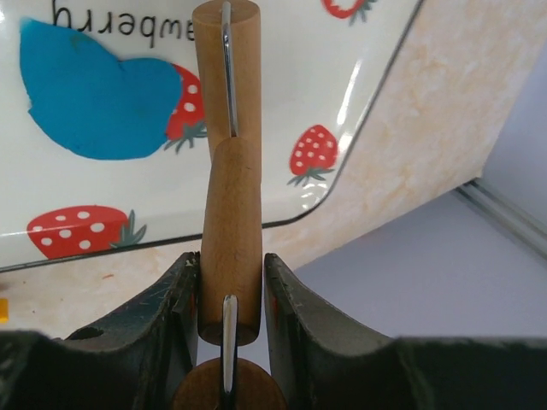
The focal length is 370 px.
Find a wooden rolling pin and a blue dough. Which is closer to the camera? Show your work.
Wooden rolling pin: pixel (232, 222), depth ≈ 13.7 cm
Blue dough: pixel (103, 98), depth ≈ 21.4 cm
Depths: 13.7 < 21.4
Answer: wooden rolling pin
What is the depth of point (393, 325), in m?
0.47
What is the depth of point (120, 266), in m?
0.32
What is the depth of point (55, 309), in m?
0.32
